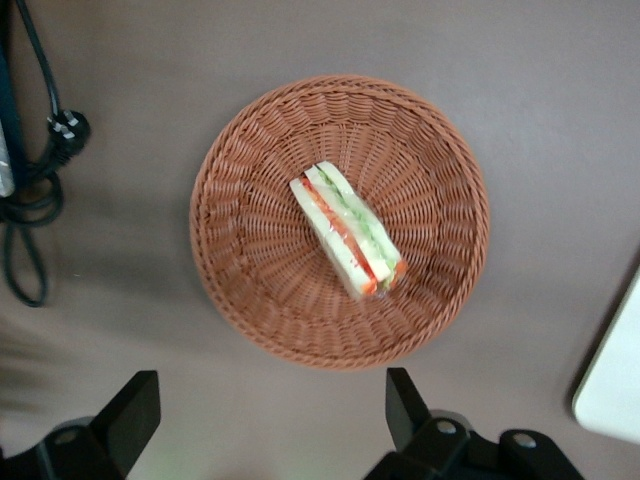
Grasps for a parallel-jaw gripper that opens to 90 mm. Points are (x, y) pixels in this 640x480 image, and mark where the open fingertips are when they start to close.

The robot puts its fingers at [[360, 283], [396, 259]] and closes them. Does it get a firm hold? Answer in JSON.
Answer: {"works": false, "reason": "too_narrow"}

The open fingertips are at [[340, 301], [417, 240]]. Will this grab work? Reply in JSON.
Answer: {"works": true}

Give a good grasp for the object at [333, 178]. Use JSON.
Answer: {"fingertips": [[337, 274], [398, 235]]}

